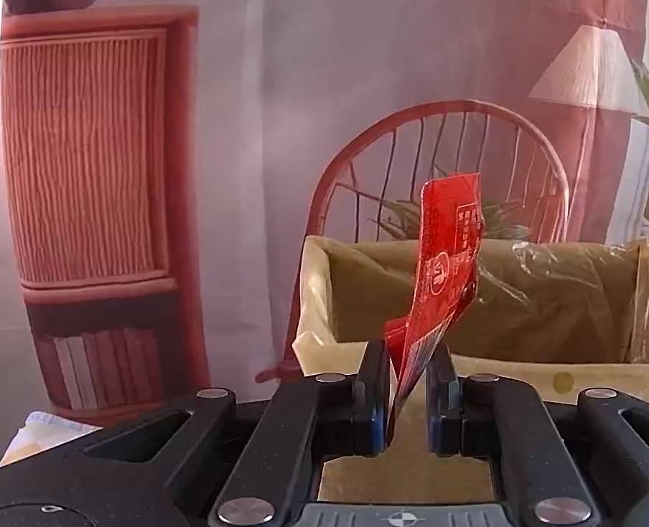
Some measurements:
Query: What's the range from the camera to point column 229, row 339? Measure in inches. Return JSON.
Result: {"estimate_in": 24.9}
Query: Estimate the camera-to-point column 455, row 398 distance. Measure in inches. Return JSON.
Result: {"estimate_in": 4.1}
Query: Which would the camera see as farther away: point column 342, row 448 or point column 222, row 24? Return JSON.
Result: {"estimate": "point column 222, row 24"}
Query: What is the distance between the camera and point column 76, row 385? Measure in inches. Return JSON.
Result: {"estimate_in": 23.0}
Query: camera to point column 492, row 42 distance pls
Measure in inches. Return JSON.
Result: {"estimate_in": 23.2}
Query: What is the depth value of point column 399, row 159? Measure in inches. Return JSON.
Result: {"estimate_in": 24.2}
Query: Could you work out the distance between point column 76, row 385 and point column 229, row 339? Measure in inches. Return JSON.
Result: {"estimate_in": 7.8}
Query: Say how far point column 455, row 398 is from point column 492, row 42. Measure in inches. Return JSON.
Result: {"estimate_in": 23.4}
